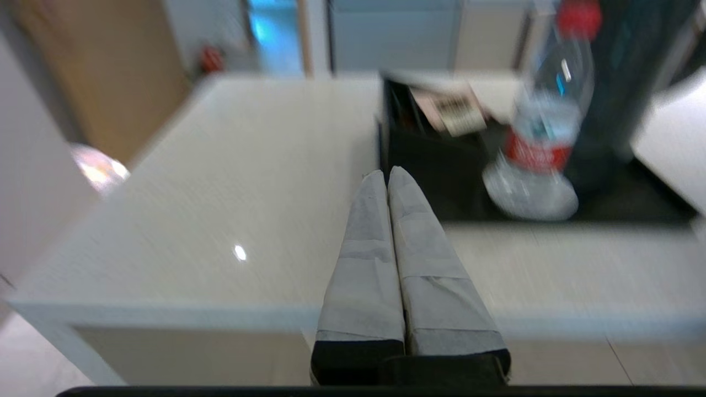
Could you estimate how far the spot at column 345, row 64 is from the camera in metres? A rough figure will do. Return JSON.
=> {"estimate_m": 2.0}
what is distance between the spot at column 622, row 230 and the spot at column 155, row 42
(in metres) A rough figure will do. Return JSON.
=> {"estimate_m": 2.8}
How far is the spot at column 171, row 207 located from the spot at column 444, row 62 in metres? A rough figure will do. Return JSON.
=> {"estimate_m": 1.9}
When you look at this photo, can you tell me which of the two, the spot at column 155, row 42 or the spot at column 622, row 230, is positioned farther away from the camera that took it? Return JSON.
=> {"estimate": "spot at column 155, row 42"}
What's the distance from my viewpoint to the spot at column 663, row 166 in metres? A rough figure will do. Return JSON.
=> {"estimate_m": 0.5}
